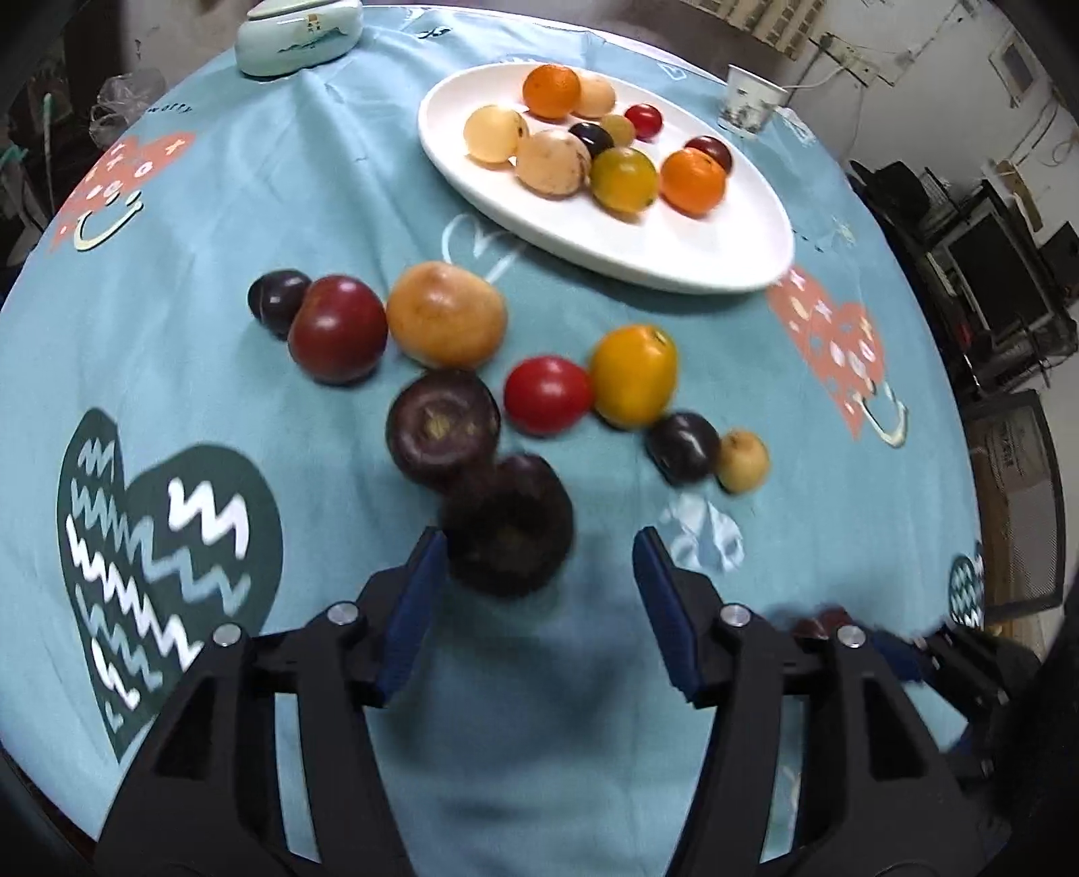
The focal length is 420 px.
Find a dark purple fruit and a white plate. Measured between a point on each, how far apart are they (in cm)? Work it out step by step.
Dark purple fruit: at (444, 424), depth ≈ 13.5 cm
White plate: at (740, 247), depth ≈ 23.0 cm
Offset across the image ≈ 20.0 cm
Depth offset = 23.0 − 13.5 = 9.5 cm
Total distance = √(offset across the image² + depth offset²) = √(20.0² + 9.5²) = 22.1 cm
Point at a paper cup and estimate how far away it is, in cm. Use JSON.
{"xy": [740, 108], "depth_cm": 31.5}
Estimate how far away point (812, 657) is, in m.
0.063
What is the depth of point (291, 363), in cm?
14.4
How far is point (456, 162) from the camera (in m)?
0.192
